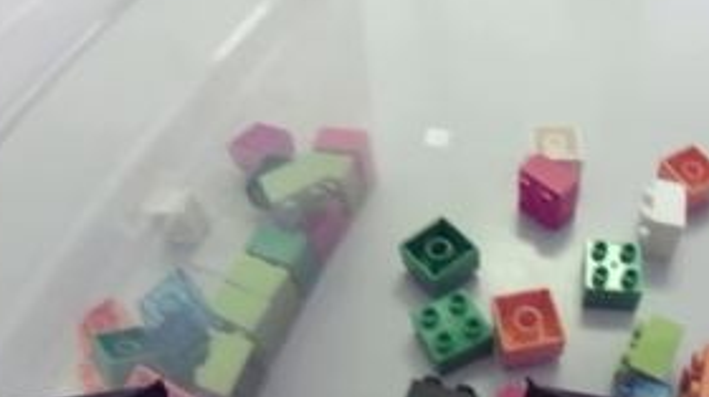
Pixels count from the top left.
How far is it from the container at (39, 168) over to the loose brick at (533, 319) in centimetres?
Just about 28.3 centimeters.
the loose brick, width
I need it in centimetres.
It measures about 3.4 centimeters.
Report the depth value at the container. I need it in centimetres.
The camera is 29.7 centimeters from the container.
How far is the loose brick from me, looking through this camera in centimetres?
About 27.3 centimeters from the camera.
